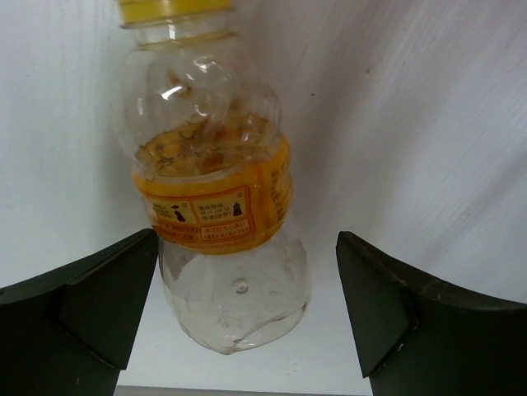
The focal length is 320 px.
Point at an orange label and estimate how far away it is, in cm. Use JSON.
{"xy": [233, 214], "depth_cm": 10.5}
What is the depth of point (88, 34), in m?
0.112
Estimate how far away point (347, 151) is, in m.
0.154
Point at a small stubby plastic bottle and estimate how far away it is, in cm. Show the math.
Pixel: (196, 120)
Edge pixels: (138, 188), (287, 143)
Apparent span = sqrt((287 - 138)^2 + (188 - 143)^2) = 156 px
True span: about 5.4 cm
Depth = focal length * true span / apparent span = 320 * 5.4 / 156 = 11.1 cm
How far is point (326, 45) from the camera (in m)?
0.123
